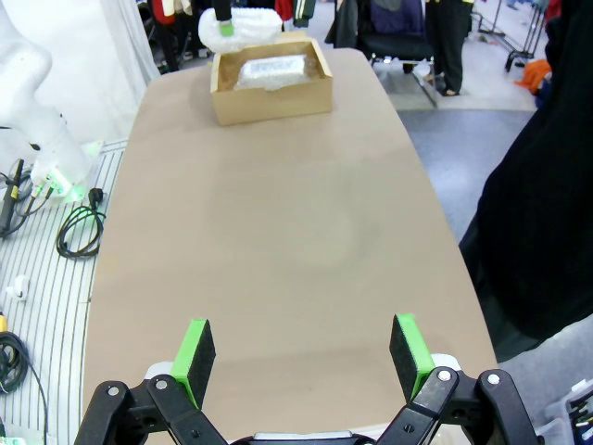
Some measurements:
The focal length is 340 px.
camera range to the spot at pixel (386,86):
2.3 m
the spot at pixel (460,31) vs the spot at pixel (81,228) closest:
the spot at pixel (81,228)
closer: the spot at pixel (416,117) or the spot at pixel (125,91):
the spot at pixel (125,91)
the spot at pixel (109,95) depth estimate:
1.7 m
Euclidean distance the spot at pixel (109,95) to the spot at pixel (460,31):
2.3 m
